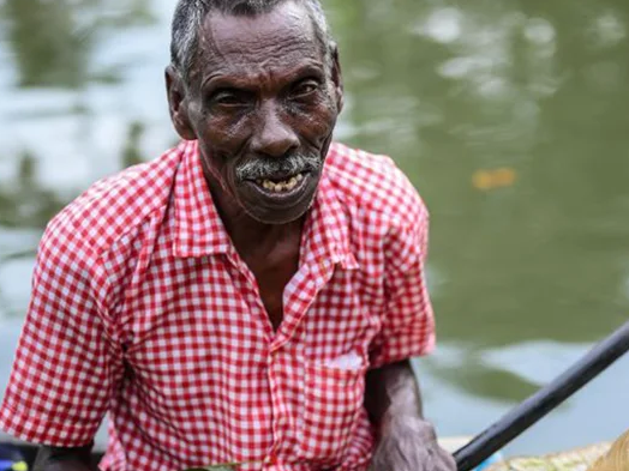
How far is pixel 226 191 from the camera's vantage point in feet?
7.58

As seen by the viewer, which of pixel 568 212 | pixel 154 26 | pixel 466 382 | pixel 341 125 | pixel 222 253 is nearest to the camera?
pixel 222 253

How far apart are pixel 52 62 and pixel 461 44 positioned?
2367mm

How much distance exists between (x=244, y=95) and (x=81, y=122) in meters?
4.37

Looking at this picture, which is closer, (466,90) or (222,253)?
(222,253)

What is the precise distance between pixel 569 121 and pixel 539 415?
3587 mm

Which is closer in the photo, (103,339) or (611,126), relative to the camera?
(103,339)

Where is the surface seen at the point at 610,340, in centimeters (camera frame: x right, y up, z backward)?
(58, -21, -247)

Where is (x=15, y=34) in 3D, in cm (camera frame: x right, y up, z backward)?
(-190, 128, -812)

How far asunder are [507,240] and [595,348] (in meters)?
2.37

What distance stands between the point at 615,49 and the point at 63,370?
498 cm

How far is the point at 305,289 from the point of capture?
2403 millimetres

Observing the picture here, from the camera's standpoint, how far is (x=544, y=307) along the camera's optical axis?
14.3 feet

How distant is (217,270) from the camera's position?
2.38 m

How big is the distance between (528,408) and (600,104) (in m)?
3.81

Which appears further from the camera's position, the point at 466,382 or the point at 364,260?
the point at 466,382

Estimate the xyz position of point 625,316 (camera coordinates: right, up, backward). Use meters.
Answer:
(1.04, -0.27, -4.19)

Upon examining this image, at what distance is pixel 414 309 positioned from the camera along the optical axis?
2.57 metres

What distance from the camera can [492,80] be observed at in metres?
6.54

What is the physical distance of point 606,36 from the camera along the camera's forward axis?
22.8ft

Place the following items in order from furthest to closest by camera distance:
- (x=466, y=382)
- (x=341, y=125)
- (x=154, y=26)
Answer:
(x=154, y=26) > (x=341, y=125) > (x=466, y=382)

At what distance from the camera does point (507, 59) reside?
22.3ft

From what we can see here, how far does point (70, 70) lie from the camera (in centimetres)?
729
